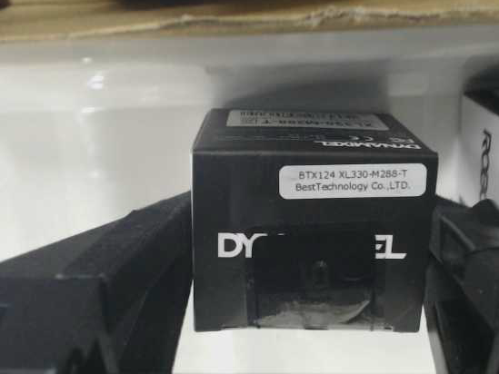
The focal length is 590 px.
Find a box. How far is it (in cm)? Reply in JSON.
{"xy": [314, 213], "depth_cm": 14.2}
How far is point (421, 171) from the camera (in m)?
0.141
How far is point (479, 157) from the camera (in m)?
0.170
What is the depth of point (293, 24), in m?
0.113
